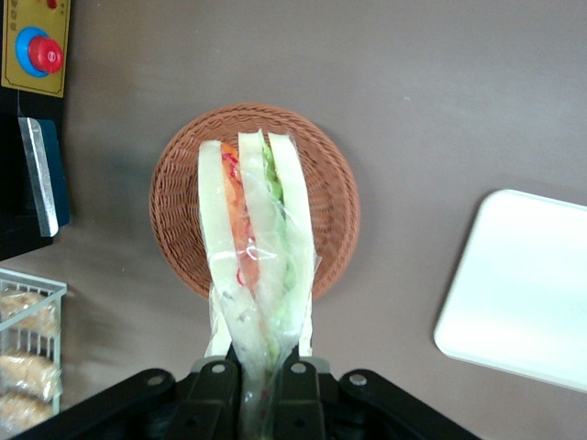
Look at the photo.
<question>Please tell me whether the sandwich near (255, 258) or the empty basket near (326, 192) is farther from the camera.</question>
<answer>My answer is the empty basket.</answer>
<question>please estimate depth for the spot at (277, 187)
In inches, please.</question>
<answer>That's 6.2 in.</answer>
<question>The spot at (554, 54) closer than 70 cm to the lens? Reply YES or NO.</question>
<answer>YES.</answer>
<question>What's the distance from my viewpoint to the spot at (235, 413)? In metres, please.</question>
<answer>Close to 0.112 m.</answer>
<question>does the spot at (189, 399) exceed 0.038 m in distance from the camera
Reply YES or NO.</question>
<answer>YES.</answer>
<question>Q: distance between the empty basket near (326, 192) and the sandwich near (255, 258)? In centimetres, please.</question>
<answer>I'd say 37.7 cm.</answer>
